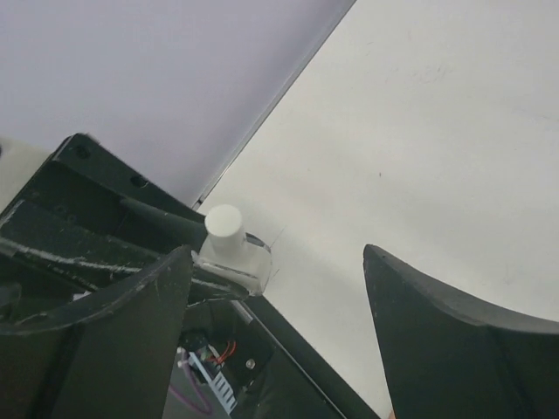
**Question:** Which of pixel column 205, row 140 and the bottle at column 232, row 255 is the camera farther from?
**Answer:** pixel column 205, row 140

**Question:** Camera-to-pixel column 328, row 225 range?
**Answer:** 552 millimeters

**Question:** Quick one: how much further out is pixel column 305, row 280 than pixel column 435, row 374?
**Answer:** 456 millimeters

**Question:** Depth estimate for pixel column 476, row 170, please.
**Answer:** 469 millimeters

**Question:** At what distance from the camera does pixel column 479, row 69 appear?
**Answer:** 519 millimeters

**Question:** Pixel column 106, row 92 is how far from the camera?
**Answer:** 565 millimeters

